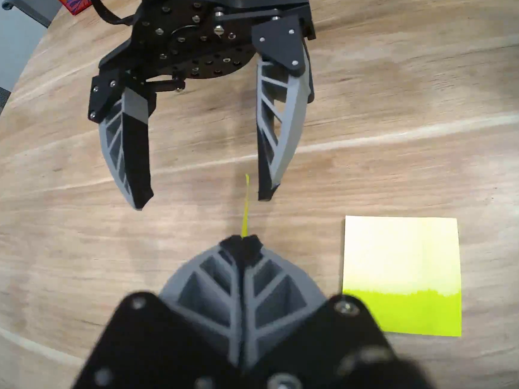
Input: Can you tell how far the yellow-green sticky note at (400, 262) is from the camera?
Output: 18.7 centimeters.
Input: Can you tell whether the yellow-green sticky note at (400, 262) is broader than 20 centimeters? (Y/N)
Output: N.
